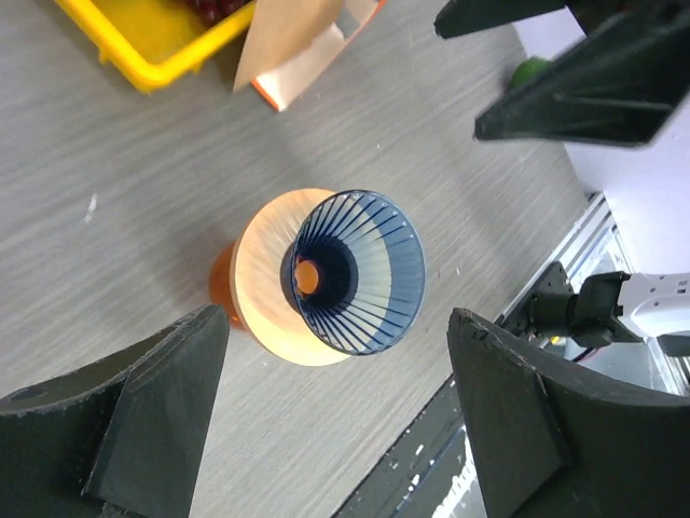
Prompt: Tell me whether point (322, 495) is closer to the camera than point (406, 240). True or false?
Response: false

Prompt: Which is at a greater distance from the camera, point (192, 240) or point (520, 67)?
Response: point (520, 67)

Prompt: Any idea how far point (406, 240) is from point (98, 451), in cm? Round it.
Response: 22 centimeters

